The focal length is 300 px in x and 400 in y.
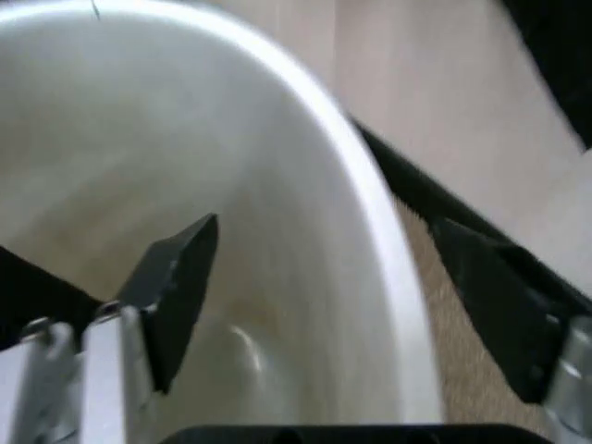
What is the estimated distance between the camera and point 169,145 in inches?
6.97

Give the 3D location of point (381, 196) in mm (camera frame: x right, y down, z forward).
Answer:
(31, -7, 104)

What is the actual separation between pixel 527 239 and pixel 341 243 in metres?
0.304

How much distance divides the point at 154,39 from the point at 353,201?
0.365ft

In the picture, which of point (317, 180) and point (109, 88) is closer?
point (317, 180)

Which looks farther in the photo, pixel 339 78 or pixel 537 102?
pixel 339 78

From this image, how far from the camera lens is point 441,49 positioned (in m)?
0.286

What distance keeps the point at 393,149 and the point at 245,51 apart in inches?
11.65

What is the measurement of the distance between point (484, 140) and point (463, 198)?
0.207 feet

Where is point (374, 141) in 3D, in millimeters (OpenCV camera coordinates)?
(109, -81, 399)

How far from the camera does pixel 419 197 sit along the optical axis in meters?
0.384

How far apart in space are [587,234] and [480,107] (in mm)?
130

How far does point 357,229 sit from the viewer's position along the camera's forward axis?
0.107 meters

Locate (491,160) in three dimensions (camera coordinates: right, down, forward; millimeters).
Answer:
(204, -48, 304)

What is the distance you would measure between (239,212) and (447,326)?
0.956ft

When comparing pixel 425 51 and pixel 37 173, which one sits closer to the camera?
pixel 37 173

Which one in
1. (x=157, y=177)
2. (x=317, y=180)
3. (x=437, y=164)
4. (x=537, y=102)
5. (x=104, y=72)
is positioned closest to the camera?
(x=317, y=180)

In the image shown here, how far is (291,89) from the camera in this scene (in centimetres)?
12.3

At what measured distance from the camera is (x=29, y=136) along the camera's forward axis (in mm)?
163

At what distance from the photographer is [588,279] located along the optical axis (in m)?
0.294

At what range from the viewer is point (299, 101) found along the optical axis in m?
0.122

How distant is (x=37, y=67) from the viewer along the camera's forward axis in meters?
0.147

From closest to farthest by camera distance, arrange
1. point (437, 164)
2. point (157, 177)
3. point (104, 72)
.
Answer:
point (104, 72) → point (157, 177) → point (437, 164)
